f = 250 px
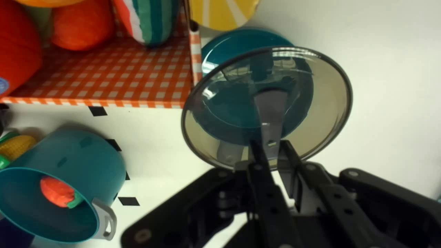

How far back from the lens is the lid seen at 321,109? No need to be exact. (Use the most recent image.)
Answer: approximately 16 centimeters
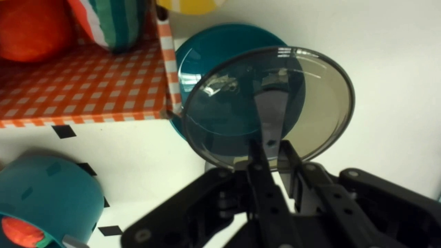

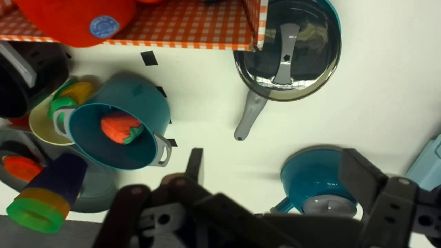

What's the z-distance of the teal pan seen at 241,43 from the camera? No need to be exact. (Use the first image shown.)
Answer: approximately 21 centimeters
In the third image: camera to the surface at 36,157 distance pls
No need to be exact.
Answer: approximately 45 centimeters
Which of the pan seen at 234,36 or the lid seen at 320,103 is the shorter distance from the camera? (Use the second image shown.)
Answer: the lid
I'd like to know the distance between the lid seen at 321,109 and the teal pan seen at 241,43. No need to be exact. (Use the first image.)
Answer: approximately 9 centimeters
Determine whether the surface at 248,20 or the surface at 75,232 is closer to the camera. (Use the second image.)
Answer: the surface at 248,20
